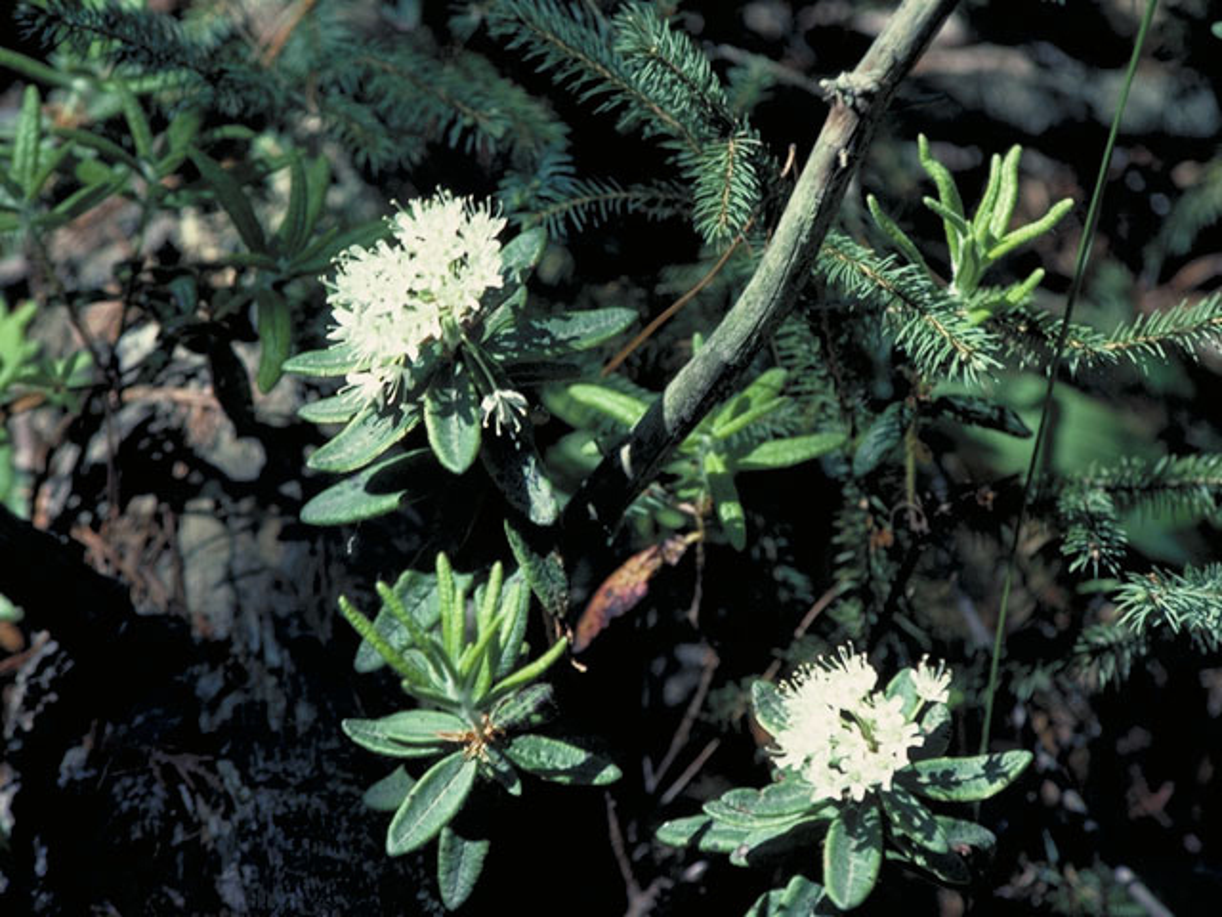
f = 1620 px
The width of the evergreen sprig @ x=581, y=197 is 2.3 centimetres.
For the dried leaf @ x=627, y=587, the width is 1.1 centimetres.
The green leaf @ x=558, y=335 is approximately 1.0 centimetres in width.
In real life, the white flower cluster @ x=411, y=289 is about 5.4 centimetres long.
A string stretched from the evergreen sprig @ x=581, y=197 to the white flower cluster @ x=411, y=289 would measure 9.4 centimetres.
